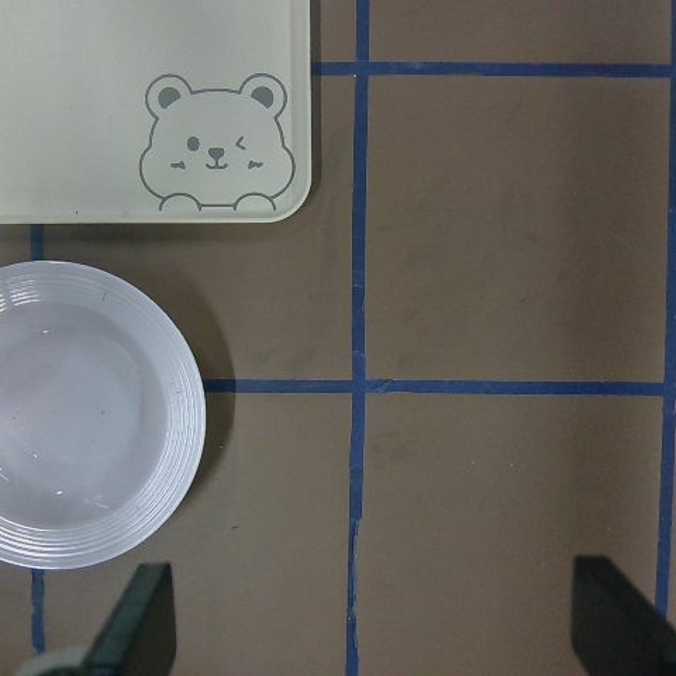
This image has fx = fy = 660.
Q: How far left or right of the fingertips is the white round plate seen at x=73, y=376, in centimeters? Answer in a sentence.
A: Measured sideways from the fingers, the position of the white round plate seen at x=73, y=376 is 20.0 cm to the left.
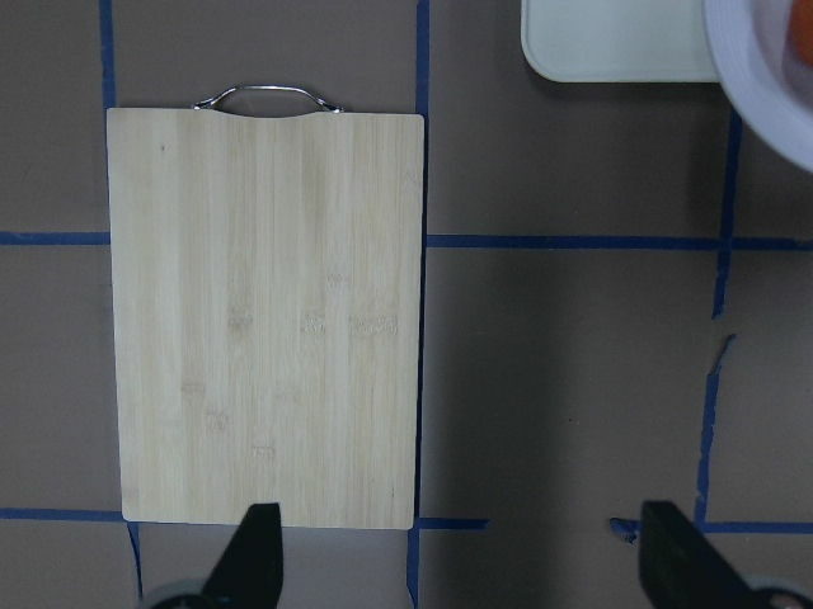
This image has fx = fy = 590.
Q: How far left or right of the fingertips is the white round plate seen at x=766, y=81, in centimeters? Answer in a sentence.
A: Measured sideways from the fingers, the position of the white round plate seen at x=766, y=81 is 18.7 cm to the right.
